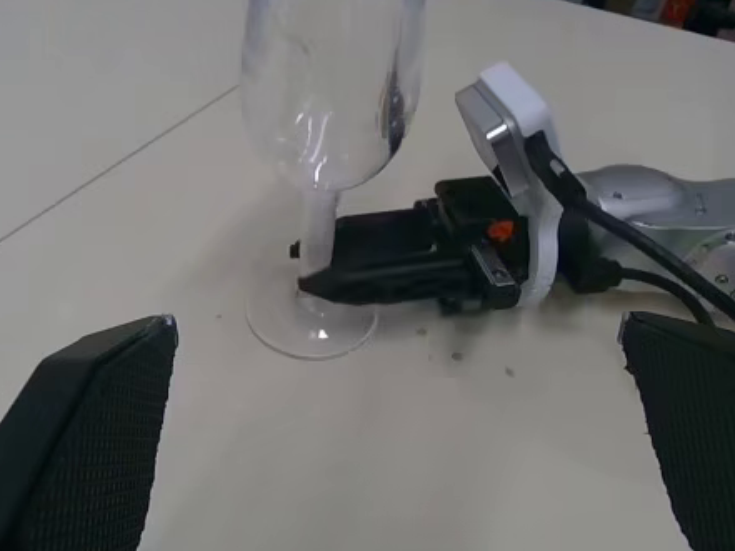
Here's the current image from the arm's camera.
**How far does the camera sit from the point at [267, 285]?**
336 millimetres

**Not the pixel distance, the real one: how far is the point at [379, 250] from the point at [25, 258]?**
182 millimetres

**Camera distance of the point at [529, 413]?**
300 millimetres

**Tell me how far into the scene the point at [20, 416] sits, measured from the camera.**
67 millimetres

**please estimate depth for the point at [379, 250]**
312 millimetres

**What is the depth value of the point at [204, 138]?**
432 millimetres

